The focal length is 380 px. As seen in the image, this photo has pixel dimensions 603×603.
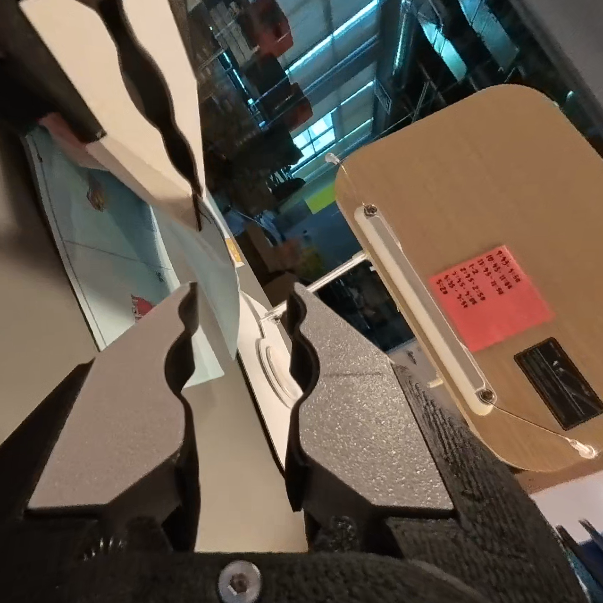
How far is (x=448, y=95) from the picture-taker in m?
4.903

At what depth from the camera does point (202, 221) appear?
0.182 meters

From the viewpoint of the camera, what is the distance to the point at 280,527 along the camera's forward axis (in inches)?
9.93

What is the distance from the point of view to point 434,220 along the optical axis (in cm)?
39.8

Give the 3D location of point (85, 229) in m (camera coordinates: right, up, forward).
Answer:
(-0.131, 0.044, 0.214)

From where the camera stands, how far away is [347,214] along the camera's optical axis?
39.8cm

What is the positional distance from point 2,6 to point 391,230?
318 mm

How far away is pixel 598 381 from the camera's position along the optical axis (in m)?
0.359

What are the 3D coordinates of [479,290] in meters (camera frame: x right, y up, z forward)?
(0.157, 0.009, 0.379)

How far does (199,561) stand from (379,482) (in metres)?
0.033

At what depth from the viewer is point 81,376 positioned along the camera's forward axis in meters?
0.083

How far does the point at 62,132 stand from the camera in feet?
0.494

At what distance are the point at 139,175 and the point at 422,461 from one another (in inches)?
5.52

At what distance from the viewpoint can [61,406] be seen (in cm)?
7.4

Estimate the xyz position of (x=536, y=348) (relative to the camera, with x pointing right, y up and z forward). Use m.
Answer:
(0.198, -0.042, 0.365)

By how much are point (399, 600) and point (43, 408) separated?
74mm
